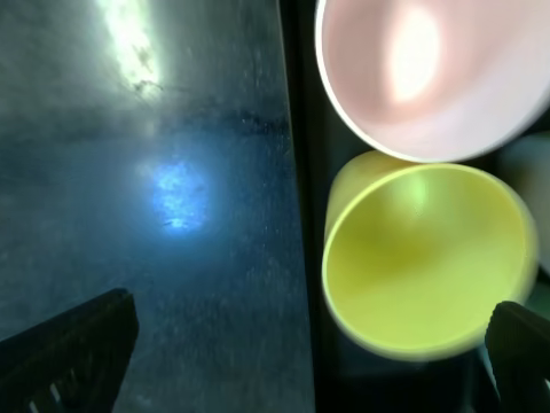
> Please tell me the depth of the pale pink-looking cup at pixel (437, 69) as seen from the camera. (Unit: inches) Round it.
7 in.
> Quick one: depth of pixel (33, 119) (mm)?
197 mm.
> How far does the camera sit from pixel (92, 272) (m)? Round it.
0.22 m.
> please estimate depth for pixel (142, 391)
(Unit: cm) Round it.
25 cm.
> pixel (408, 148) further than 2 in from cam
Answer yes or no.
Yes.
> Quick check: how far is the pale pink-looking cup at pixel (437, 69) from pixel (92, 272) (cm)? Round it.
22 cm.
